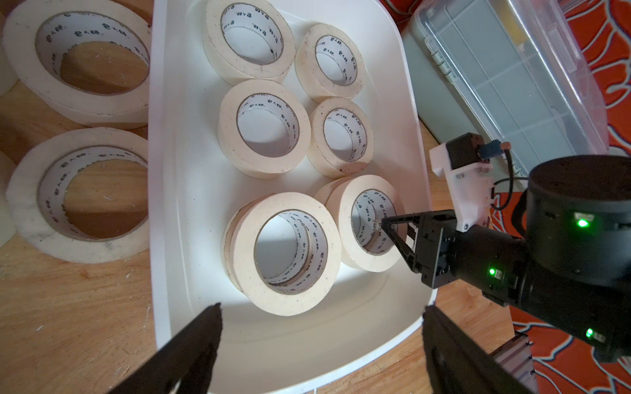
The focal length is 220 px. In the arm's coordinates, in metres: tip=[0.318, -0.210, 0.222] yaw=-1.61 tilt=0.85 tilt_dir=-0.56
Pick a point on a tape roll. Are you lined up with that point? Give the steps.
Tape roll: at (56, 25)
Going straight down, the gripper lands at: (251, 281)
Gap right in the image ≈ -0.183 m
Gap up in the image ≈ 0.215 m
Image right, in the arm's axes = (cos(yaw), sin(yaw)) = (cos(-1.61), sin(-1.61)) = (-0.039, -0.999)
Image up, in the arm's axes = (-sin(yaw), cos(yaw)) = (0.999, -0.039)
Move = gap right × image right + gap up × image up = -0.183 × (-0.039, -0.999) + 0.215 × (0.999, -0.039) = (0.222, 0.174) m
Goal = tip + move = (0.318, -0.210) + (0.222, 0.174) = (0.540, -0.036) m
Distance to move = √(0.222² + 0.174²) = 0.282 m
Lined up (within 0.02 m)? 0.282 ≥ 0.02, so no
